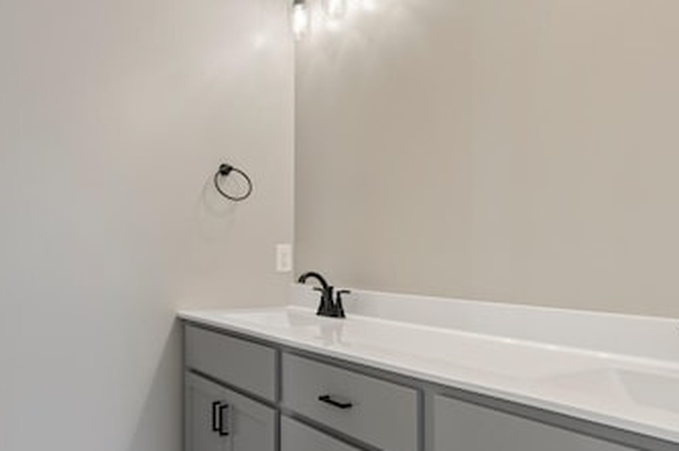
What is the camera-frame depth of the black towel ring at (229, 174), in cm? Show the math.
Edge pixels: (213, 174), (251, 194)
Actual span parallel to the image plane ~ 18.3 cm
Span in pixels = sqrt((251 - 213)**2 + (194 - 174)**2) = 43 px
Focal length ~ 620 px
Distance from the camera = focal length * actual span / span in pixels = 620 * 18.3 / 43 = 263.9 cm
